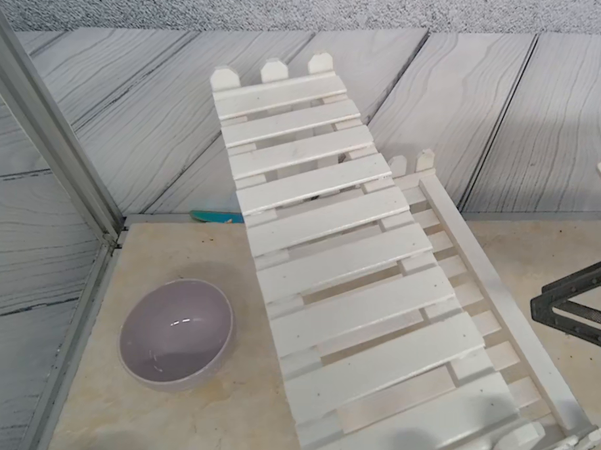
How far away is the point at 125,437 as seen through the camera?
483 mm

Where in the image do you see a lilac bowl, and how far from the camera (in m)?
(176, 336), 0.527 m

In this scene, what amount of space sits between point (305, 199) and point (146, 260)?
1.272 feet

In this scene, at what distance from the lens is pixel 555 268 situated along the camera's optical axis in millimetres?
542

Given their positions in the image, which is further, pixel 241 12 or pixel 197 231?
pixel 197 231

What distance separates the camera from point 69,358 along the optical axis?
1.843 feet

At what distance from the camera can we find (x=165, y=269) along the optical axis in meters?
0.601

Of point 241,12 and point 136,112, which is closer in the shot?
point 241,12

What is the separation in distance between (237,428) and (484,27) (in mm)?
471

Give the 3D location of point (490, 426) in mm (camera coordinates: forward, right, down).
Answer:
(193, 88, 86)

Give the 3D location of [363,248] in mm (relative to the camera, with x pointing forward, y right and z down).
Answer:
(257, 39, 13)

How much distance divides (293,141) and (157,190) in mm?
371

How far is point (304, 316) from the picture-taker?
0.235 m

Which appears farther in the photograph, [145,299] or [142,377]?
[145,299]

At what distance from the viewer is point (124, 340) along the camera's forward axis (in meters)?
0.487

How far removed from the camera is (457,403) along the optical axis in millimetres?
199

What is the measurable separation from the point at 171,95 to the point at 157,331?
249mm

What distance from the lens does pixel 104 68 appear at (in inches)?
20.20
